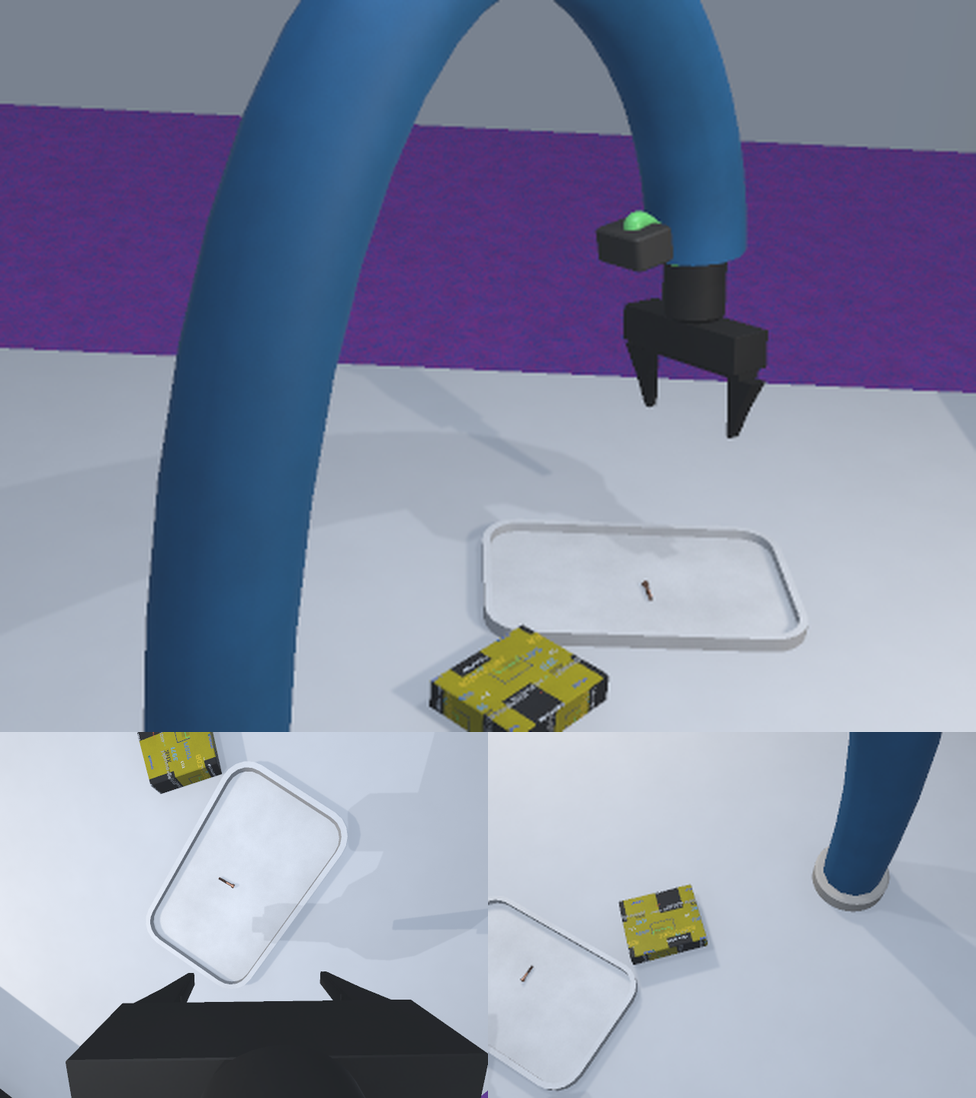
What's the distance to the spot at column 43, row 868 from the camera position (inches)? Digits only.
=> 10.5
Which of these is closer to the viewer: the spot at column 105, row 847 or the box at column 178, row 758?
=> box at column 178, row 758
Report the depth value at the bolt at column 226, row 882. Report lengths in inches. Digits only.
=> 9.0
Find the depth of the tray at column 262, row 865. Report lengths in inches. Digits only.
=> 8.9
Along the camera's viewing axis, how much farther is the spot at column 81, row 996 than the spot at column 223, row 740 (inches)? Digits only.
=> 2.7
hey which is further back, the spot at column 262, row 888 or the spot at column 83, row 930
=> spot at column 83, row 930
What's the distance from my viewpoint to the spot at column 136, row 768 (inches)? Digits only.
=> 9.1
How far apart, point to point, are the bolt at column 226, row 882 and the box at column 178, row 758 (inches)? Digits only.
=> 5.1
